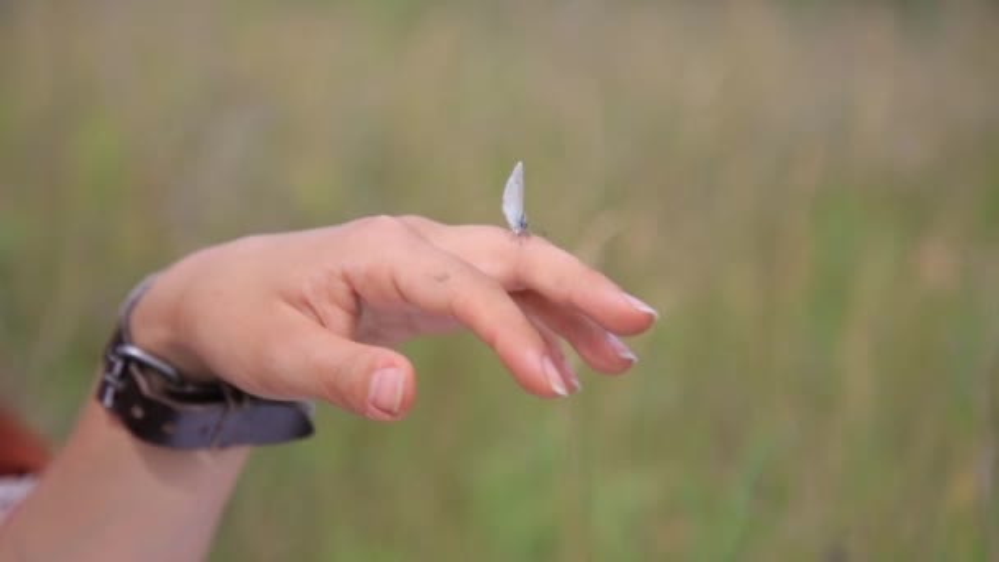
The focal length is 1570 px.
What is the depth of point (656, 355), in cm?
52.6
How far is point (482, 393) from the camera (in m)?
0.581
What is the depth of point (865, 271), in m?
0.497
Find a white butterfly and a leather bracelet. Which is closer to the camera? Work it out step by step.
White butterfly: at (515, 201), depth: about 43.6 cm
Leather bracelet: at (188, 400), depth: about 50.8 cm
Depths: 43.6 < 50.8
Closer: white butterfly
